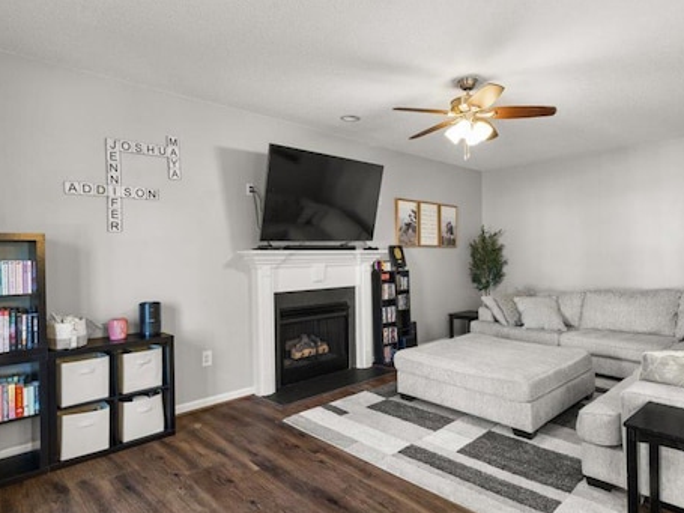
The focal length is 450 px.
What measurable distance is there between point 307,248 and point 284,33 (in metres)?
2.17

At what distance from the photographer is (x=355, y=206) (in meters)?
4.69

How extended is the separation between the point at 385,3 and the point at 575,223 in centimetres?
442

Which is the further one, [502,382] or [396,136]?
[396,136]

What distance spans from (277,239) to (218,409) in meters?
1.52

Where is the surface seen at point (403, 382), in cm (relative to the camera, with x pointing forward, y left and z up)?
(372, -53, -106)

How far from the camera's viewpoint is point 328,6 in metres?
2.31

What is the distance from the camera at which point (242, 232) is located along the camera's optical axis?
4.10m

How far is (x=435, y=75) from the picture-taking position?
3123 millimetres

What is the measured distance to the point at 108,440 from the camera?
3067mm

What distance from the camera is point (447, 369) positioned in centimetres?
337

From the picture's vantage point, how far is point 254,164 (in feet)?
13.6

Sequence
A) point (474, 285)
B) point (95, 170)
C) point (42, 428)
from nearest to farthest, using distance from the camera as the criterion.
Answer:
point (42, 428), point (95, 170), point (474, 285)

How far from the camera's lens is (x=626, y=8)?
2182 mm

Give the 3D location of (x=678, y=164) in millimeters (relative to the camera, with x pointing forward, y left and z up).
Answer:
(4656, -3770, 1026)

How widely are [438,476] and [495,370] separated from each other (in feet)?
3.04

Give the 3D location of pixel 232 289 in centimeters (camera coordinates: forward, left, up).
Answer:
(403, 95, -29)

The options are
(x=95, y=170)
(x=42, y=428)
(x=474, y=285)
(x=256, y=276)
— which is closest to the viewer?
(x=42, y=428)

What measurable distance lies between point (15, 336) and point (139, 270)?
0.90 metres

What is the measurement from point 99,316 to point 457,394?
8.73ft

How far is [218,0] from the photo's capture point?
90.6 inches

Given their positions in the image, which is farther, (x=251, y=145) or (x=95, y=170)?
(x=251, y=145)
